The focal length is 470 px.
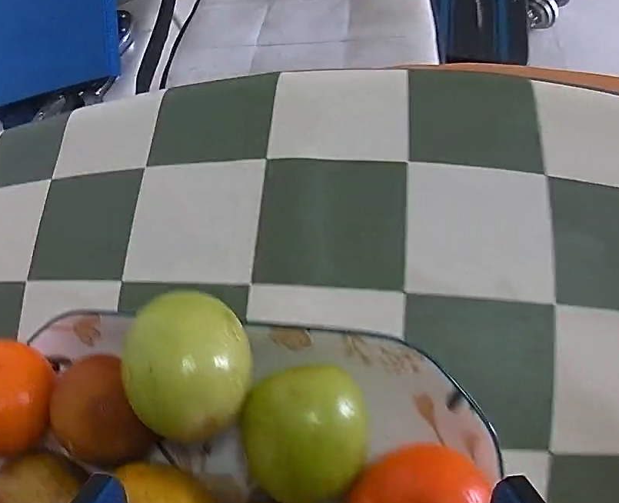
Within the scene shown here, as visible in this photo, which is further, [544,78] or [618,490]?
[544,78]

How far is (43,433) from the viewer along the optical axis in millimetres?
191

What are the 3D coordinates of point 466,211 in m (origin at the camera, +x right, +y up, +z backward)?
(0.082, 0.023, -0.240)

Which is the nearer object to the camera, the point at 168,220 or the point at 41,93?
the point at 168,220

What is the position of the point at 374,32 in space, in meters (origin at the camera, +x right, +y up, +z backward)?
(0.096, 0.340, -0.670)

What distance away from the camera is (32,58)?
67.1 cm

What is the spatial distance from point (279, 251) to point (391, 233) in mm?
59

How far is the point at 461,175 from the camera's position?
248mm

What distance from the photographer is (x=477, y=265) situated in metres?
0.230

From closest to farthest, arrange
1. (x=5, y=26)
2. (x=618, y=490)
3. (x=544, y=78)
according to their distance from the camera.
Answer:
(x=618, y=490) → (x=544, y=78) → (x=5, y=26)

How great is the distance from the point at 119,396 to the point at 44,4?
759 millimetres

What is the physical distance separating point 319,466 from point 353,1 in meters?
0.741

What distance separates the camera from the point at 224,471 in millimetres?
207

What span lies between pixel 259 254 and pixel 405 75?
0.467 ft

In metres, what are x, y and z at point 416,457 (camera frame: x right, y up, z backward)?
(0.040, -0.075, -0.160)

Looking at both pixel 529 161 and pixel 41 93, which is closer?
pixel 529 161

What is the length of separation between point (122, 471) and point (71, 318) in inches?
3.65

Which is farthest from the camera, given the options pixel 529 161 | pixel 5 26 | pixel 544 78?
pixel 5 26

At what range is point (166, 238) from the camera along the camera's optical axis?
0.263 meters

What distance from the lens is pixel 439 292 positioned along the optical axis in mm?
228

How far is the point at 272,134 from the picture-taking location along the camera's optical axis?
0.274m

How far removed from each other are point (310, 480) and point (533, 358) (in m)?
0.125

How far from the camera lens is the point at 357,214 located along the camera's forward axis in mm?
249
